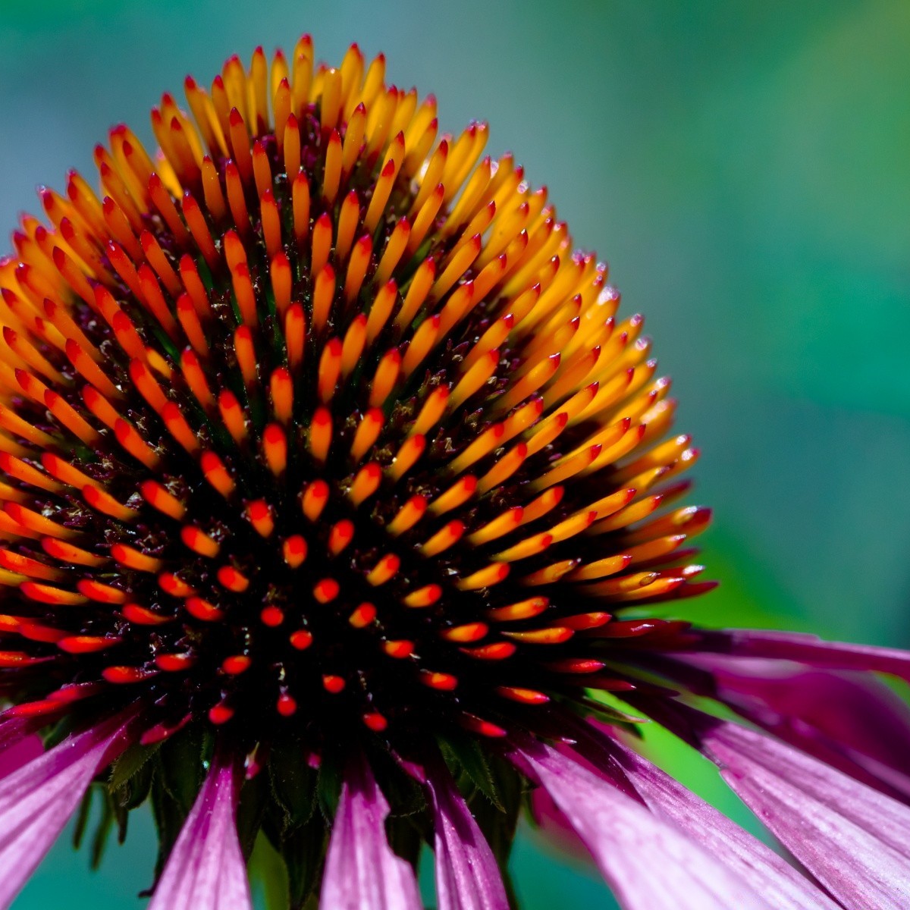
Not the pixel distance, the real one: how far is the spiky flower cone at pixel (299, 436) from the drooping petal at pixel (710, 830) (cm)? Leave out the unit. 2.3
